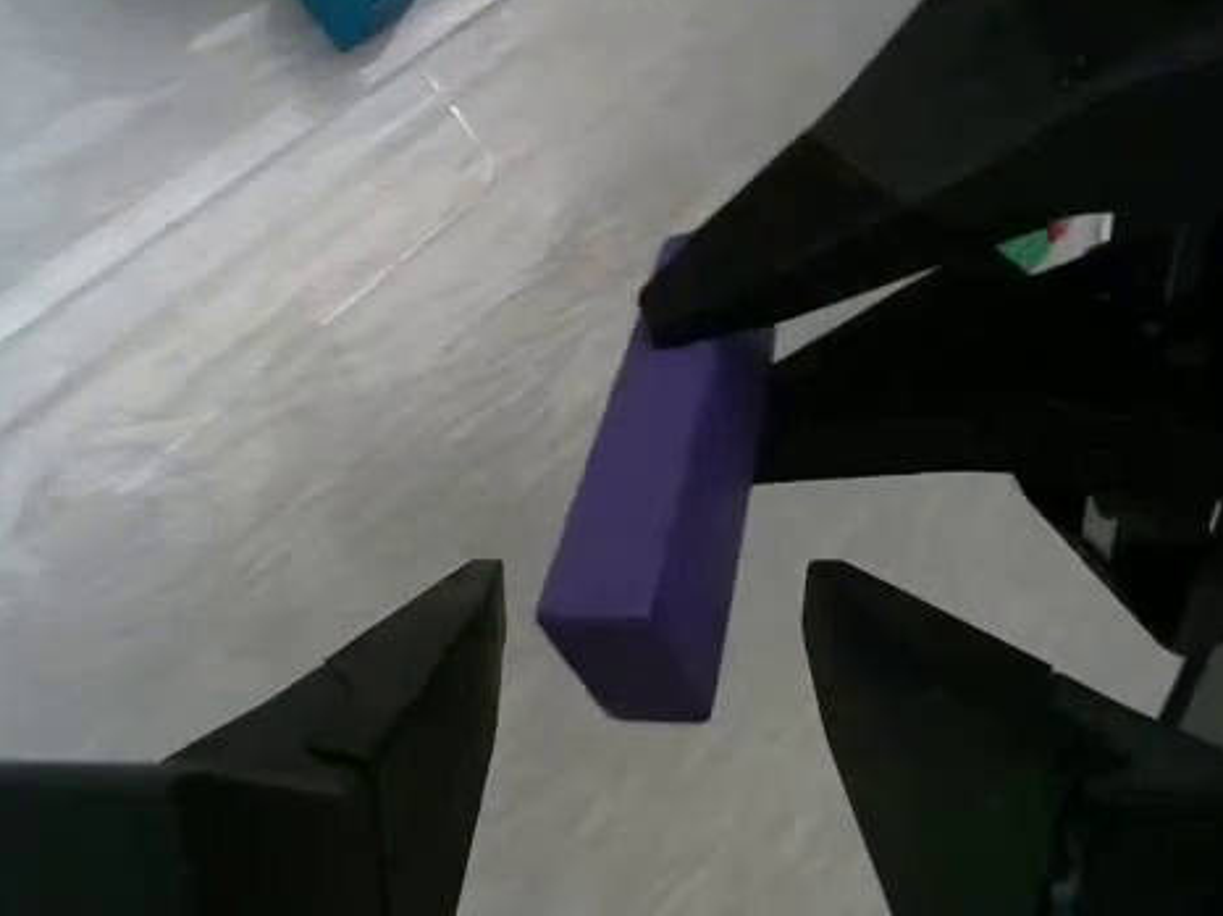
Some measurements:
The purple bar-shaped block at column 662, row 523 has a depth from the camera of 9.8 cm.
